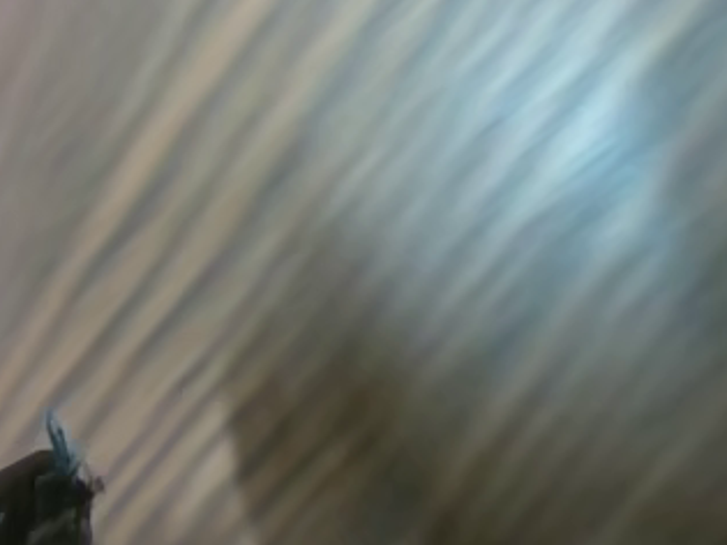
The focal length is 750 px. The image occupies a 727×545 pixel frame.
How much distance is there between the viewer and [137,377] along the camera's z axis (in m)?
0.141

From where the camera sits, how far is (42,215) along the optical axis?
0.147 meters

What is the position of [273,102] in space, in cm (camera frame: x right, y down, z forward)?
(-1.4, -2.8, 12.3)

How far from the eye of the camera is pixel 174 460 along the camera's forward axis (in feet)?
0.459

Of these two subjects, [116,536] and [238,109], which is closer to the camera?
[238,109]

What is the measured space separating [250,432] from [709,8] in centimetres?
9.8

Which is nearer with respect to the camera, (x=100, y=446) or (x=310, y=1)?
(x=310, y=1)

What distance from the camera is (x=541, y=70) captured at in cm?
10.3

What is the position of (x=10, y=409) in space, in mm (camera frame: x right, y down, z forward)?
(-66, 26, 156)

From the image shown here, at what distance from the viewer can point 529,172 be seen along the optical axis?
0.347 ft

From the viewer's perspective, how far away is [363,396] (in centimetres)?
12.2

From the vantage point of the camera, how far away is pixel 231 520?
13.6cm

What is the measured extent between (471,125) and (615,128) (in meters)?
0.021

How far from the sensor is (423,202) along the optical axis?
11.3 centimetres

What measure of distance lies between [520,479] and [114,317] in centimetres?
7.7

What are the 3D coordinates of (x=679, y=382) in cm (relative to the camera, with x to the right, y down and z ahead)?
(4.4, 1.5, 10.0)

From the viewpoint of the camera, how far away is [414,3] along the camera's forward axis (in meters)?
0.110

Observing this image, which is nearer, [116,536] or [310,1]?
[310,1]

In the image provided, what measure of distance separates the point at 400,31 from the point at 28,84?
0.243ft
